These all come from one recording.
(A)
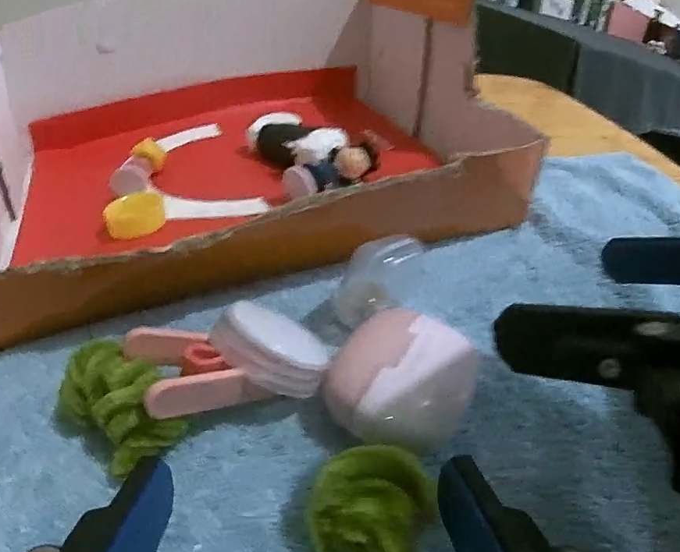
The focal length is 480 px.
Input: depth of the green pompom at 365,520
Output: Approximately 10.6 cm.
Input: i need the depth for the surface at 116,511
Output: Approximately 7.9 cm.
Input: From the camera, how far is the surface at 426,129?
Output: Approximately 31.9 cm.
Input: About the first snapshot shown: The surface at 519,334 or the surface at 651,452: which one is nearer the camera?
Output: The surface at 519,334.
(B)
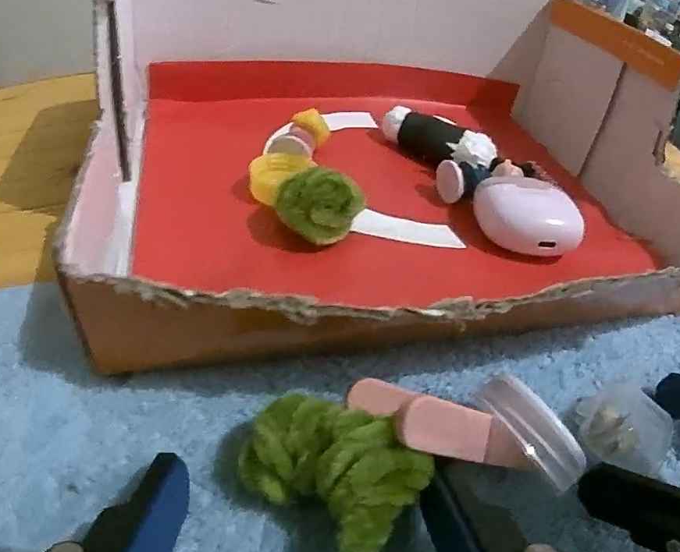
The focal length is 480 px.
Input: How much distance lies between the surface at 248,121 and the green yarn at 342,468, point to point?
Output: Approximately 21.7 cm.
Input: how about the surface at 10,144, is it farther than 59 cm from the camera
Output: Nope.
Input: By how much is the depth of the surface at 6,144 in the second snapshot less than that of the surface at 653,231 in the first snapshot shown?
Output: 3.8 cm.
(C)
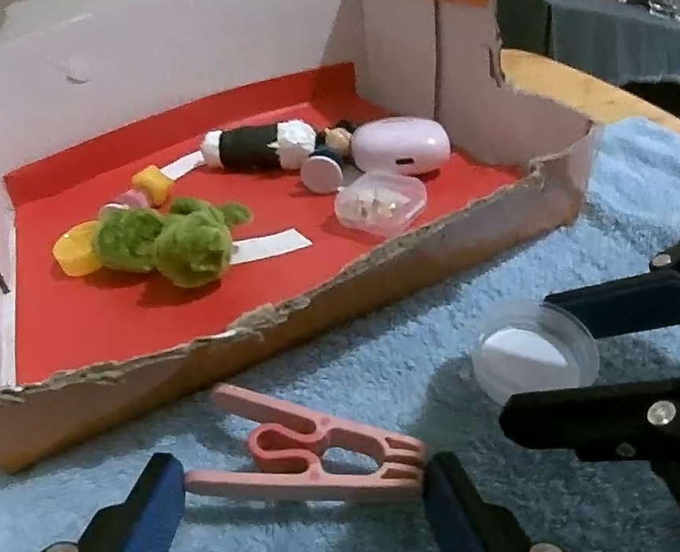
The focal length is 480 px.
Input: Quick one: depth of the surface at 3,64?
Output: Approximately 21.0 cm.
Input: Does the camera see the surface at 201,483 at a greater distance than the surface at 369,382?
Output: Nope.
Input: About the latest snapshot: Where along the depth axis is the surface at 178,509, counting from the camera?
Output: Approximately 10.2 cm.
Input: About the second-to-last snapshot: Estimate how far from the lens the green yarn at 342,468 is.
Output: Approximately 9.8 cm.
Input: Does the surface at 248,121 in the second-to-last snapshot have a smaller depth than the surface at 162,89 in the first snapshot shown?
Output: Yep.
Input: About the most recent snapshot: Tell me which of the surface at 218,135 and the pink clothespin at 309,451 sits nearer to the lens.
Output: The pink clothespin at 309,451.
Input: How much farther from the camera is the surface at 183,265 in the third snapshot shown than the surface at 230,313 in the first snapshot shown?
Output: 2.2 cm.
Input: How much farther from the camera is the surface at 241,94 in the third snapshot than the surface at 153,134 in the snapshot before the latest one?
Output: 6.5 cm.
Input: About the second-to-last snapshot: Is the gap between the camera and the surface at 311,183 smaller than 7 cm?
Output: Nope.
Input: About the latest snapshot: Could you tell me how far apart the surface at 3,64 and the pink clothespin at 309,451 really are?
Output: Approximately 27.2 cm.
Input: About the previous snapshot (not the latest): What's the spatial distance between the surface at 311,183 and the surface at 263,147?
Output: Approximately 8.5 cm.
